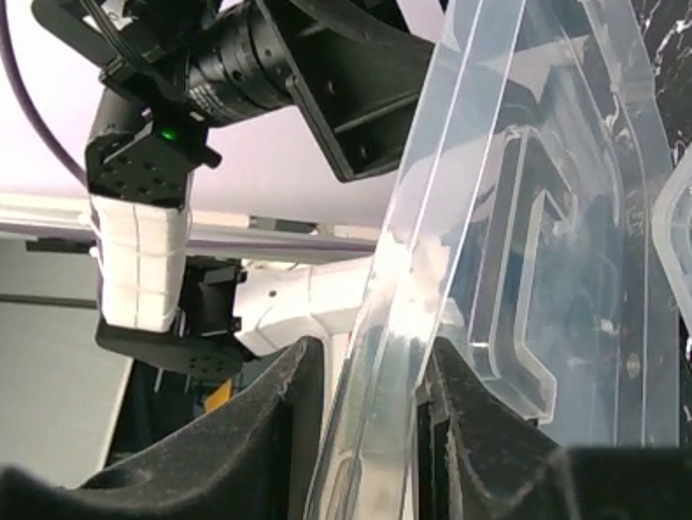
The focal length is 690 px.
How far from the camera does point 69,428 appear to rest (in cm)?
285.3

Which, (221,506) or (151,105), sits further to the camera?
(151,105)

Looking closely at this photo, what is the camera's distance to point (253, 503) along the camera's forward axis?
0.067m

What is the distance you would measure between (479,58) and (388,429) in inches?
4.20

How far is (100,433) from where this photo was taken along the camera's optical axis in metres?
2.836

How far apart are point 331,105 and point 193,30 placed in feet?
0.350

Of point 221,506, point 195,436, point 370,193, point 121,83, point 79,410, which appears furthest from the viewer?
point 79,410

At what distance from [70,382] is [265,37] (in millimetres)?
2933

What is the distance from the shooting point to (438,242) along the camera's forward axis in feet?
0.489

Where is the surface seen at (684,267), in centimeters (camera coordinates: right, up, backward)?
(12.9, -0.3, -25.2)

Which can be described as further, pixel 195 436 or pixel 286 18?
pixel 286 18

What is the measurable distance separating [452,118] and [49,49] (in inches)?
27.75

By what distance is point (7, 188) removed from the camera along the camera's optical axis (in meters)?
0.899

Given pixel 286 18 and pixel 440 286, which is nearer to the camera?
pixel 440 286

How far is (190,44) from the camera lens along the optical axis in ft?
1.159

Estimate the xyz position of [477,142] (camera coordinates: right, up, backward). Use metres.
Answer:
(0.033, 0.029, -0.170)

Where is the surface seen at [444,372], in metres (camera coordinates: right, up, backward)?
(0.016, -0.018, -0.112)

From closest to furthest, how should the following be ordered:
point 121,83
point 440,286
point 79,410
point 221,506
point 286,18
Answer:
point 221,506 < point 440,286 < point 286,18 < point 121,83 < point 79,410

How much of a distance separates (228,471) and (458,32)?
0.150m

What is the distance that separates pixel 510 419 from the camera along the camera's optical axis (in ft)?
0.298

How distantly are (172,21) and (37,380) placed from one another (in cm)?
297.0

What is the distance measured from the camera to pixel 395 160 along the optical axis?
0.282 meters

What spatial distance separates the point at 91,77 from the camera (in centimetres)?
78.2
